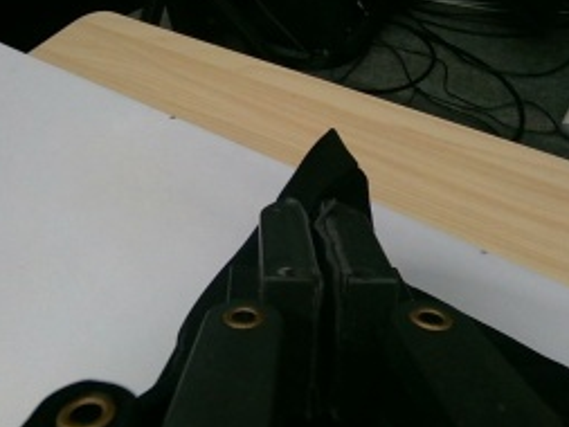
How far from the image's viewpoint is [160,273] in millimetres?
242

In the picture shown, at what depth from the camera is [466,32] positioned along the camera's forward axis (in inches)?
56.39

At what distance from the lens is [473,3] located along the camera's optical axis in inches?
58.20

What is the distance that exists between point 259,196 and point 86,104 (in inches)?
6.00

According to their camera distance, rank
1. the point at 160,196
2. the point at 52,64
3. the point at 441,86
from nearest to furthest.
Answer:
the point at 160,196 → the point at 52,64 → the point at 441,86

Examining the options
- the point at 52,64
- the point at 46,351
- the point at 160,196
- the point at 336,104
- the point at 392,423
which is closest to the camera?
the point at 392,423

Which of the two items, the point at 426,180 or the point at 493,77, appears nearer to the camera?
the point at 426,180

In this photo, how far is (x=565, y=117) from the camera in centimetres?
115.8

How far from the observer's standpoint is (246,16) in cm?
131.2

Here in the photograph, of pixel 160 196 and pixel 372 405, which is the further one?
pixel 160 196

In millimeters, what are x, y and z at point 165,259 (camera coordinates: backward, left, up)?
(-246, 61, -23)

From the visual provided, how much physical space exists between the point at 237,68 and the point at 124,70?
0.093 metres

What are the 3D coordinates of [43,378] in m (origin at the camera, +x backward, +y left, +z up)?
(-0.213, 0.107, -0.074)

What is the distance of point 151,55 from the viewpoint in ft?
1.296

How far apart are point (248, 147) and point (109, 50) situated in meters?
0.178

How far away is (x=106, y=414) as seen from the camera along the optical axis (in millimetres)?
56

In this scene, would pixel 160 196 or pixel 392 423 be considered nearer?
pixel 392 423

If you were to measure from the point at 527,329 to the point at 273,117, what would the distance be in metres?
0.201

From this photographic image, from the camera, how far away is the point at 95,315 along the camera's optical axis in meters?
0.230

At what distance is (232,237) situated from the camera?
25.1 cm

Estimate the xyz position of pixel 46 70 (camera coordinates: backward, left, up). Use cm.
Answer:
(-35.6, 18.0, 10.8)

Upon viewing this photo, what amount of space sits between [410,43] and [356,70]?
0.631 ft

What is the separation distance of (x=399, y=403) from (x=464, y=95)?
4.387ft
